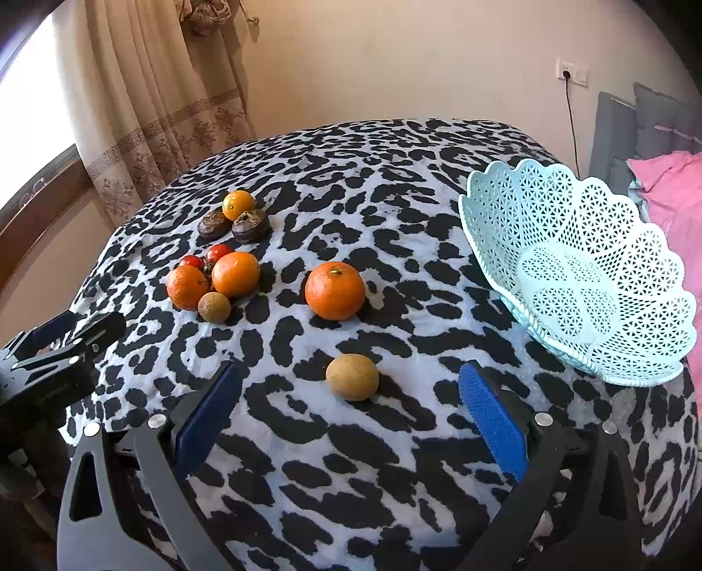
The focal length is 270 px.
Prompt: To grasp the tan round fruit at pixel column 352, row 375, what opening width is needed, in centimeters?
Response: 2.8 cm

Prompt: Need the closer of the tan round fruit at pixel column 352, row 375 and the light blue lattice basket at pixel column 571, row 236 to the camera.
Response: The tan round fruit

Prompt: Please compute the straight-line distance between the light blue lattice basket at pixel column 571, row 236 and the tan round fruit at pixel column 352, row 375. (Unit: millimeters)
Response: 236 mm

